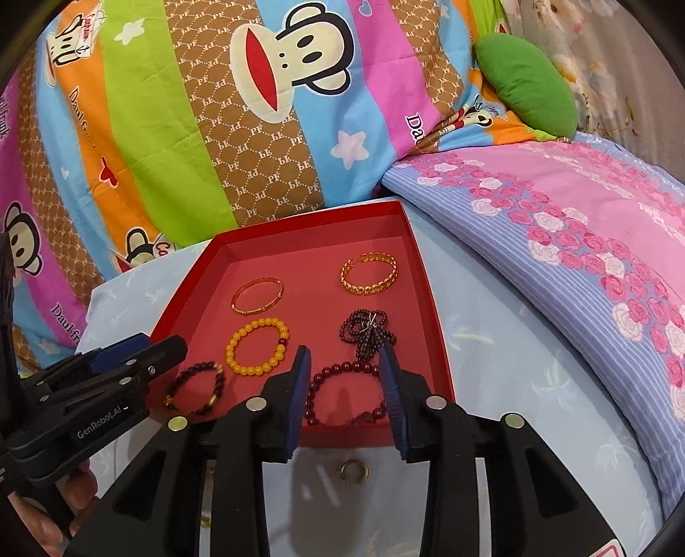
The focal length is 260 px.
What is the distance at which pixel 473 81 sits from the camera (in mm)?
435

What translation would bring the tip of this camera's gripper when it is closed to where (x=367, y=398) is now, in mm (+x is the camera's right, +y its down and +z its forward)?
(15, 40, 44)

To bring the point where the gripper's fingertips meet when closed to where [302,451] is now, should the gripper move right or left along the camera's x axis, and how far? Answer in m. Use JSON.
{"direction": "left", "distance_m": 0.029}

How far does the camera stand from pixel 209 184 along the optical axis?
0.34m

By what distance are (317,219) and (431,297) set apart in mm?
185

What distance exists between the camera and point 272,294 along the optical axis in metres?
0.28

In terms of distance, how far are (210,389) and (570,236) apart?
14.91 inches

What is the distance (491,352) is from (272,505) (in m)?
0.19

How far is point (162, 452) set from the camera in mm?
51

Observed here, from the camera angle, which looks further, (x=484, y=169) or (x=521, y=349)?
(x=484, y=169)

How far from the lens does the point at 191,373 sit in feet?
0.70

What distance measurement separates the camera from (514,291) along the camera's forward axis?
0.21 metres

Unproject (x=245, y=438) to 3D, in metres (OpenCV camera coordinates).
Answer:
(-0.027, 0.042, 0.061)

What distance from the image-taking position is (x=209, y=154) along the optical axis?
0.32 m

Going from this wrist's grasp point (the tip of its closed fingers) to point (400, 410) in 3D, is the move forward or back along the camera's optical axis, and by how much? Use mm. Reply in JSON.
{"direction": "back", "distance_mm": 51}

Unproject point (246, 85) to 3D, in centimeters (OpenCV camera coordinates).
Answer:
(-13.8, -28.8, 27.6)

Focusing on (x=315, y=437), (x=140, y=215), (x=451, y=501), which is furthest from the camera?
(x=140, y=215)

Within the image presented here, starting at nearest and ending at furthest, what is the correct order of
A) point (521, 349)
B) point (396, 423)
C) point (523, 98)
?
point (396, 423)
point (521, 349)
point (523, 98)

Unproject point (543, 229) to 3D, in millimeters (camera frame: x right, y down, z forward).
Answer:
(206, -60, 213)

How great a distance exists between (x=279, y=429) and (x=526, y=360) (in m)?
0.18

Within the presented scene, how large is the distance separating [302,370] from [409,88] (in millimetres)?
473

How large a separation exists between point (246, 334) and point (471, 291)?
216 mm

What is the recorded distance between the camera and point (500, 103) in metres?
0.46

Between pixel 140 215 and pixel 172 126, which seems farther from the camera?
pixel 140 215

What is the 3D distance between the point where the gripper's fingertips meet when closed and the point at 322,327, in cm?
10.5

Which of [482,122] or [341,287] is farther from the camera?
[482,122]

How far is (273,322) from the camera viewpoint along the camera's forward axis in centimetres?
24.2
